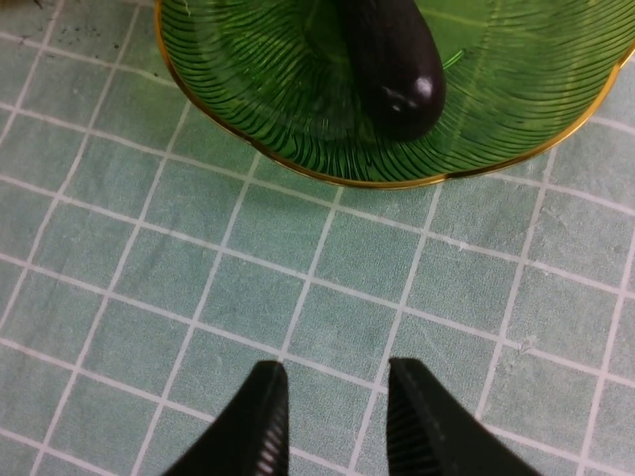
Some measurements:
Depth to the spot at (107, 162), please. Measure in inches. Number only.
12.7
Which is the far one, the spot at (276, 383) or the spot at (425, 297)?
spot at (425, 297)
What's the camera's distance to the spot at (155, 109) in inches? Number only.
13.0
